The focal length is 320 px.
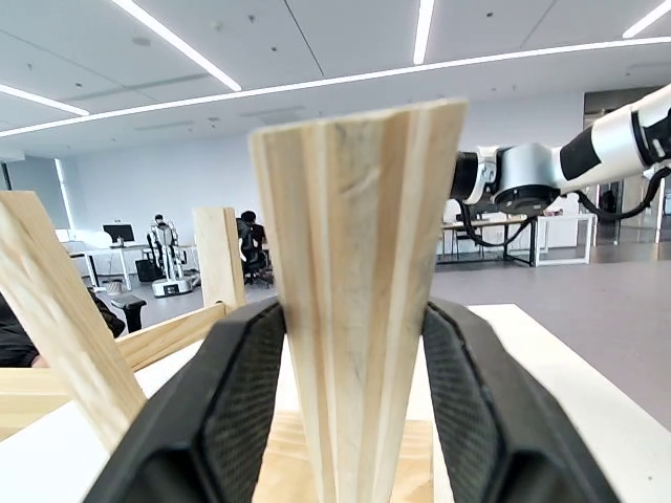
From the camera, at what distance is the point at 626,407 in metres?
0.32

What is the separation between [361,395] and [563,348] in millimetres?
478

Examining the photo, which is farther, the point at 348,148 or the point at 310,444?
the point at 310,444

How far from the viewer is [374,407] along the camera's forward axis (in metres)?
0.10

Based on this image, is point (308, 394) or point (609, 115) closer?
point (308, 394)

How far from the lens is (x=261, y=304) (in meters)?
0.09

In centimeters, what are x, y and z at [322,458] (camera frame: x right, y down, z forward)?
(-0.9, 6.5, 11.4)

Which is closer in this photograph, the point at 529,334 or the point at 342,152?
the point at 342,152

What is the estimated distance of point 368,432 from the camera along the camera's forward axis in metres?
0.10

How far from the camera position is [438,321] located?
3.20 inches

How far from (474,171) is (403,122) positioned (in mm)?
352

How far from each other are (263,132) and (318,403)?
0.08 meters

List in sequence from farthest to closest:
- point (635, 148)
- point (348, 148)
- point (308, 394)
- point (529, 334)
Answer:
1. point (529, 334)
2. point (635, 148)
3. point (308, 394)
4. point (348, 148)

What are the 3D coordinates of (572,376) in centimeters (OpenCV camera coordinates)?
(27.4, 12.1, 38.7)

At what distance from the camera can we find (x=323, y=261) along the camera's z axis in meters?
0.08

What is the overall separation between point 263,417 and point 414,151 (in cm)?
7.1

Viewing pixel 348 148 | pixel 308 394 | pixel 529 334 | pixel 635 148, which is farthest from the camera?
pixel 529 334

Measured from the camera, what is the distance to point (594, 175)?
0.33 metres

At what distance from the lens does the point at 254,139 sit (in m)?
0.07

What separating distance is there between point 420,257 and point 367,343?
0.093 feet

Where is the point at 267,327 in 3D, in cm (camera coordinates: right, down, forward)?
(-2.1, 1.3, 8.4)

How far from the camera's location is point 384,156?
0.07 metres
